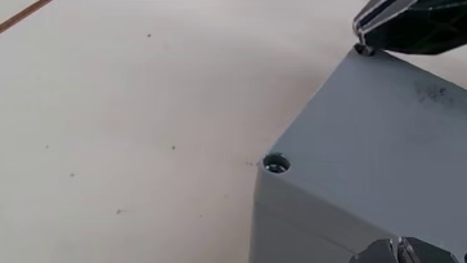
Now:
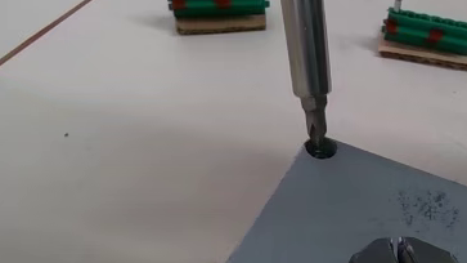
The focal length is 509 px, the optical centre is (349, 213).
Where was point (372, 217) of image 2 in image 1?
[393, 96]
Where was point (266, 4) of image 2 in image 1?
out of view
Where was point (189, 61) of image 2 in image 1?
out of view
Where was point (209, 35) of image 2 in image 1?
out of view
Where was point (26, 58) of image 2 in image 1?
out of view
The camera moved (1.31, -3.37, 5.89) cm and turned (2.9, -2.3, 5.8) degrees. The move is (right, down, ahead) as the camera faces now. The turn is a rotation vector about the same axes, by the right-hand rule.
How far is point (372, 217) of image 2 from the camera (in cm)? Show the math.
Match in image 1: (393, 96)
Lens distortion: small
With the camera's turn undone = (393, 96) rotated by (-2.9, 2.3, -5.8) degrees = (402, 118)
Shift in y = 118 - 217 = -99 px
Pixels from centre = 118 - 213 = -95 px
Depth = (focal length * move down - pixels from centre * move ahead) / shift = (509 * (-3.37) - (-95) * 5.89) / (-99) = (-1715.33 - (-559.55)) / (-99) = -1155.78 / (-99) = 11.7 cm
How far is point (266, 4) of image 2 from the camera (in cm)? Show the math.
Match in image 1: out of view, so can't triangulate
Depth ≈ 25.3 cm
